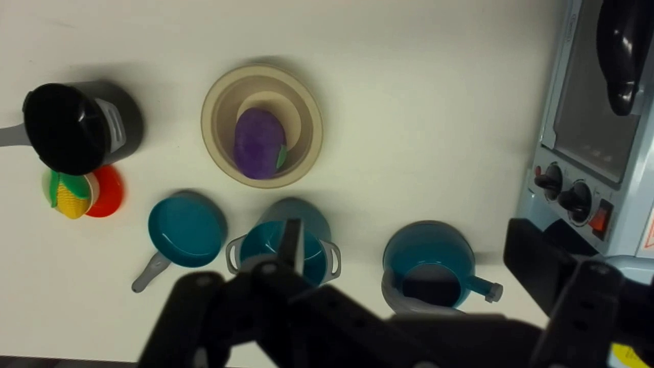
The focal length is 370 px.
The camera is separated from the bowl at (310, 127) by 19 inches.
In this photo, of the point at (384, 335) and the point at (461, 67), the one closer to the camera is the point at (384, 335).
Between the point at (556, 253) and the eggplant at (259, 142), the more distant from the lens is the eggplant at (259, 142).
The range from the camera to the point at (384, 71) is 18 inches.
